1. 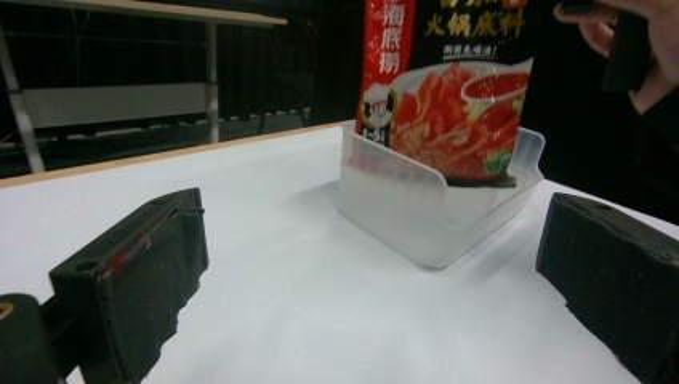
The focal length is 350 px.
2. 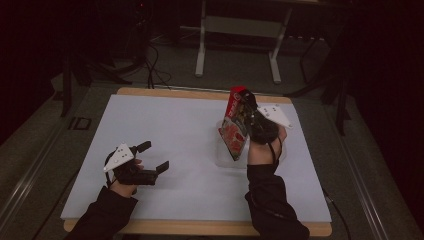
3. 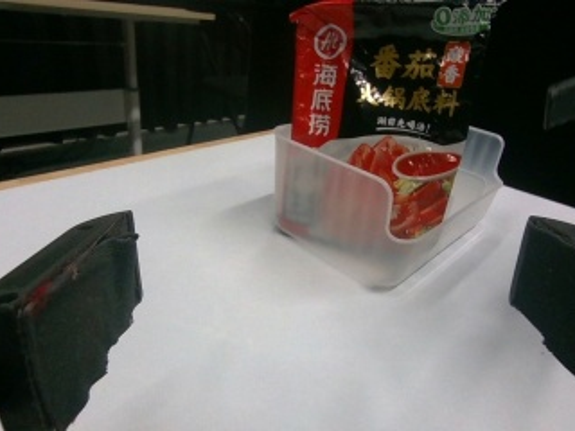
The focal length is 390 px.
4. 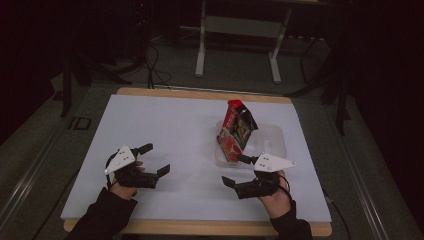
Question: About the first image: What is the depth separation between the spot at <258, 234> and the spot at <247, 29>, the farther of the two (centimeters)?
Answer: Roughly 199.3cm

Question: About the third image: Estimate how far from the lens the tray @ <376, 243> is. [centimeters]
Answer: Roughly 27.9cm

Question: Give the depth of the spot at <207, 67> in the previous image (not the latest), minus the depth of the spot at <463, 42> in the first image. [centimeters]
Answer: 222.2cm

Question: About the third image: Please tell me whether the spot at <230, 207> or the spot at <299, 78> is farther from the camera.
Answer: The spot at <230, 207>

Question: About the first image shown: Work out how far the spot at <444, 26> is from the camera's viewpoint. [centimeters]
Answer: Roughly 28.5cm

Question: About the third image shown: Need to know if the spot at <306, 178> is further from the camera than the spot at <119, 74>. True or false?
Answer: False

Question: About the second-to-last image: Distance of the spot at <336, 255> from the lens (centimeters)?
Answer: Roughly 31.5cm

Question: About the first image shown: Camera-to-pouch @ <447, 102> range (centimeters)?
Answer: Roughly 30.1cm

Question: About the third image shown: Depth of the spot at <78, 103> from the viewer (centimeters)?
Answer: Roughly 163.4cm

